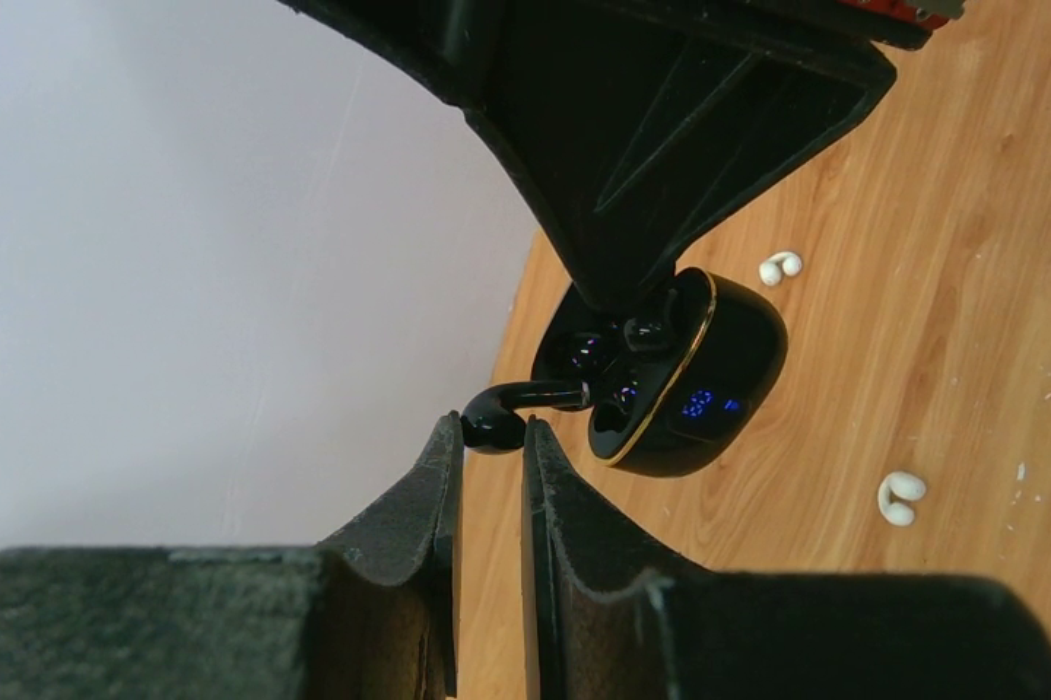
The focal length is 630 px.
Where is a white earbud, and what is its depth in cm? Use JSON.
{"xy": [902, 484], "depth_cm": 33.1}
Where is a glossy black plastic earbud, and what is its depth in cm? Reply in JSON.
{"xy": [494, 426], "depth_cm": 14.1}
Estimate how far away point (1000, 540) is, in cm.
29.9
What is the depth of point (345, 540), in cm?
7.9
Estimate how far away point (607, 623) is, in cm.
4.5
